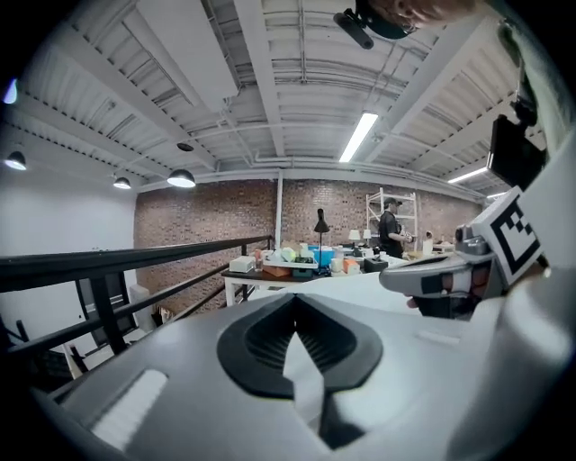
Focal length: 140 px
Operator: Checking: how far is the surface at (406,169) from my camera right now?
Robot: Approx. 255 centimetres
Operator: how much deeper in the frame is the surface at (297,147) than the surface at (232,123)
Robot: Approx. 105 centimetres
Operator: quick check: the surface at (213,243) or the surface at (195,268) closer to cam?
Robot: The surface at (213,243)
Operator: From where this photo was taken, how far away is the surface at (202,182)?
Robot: Approx. 335 centimetres
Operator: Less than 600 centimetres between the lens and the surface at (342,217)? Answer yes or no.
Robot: Yes
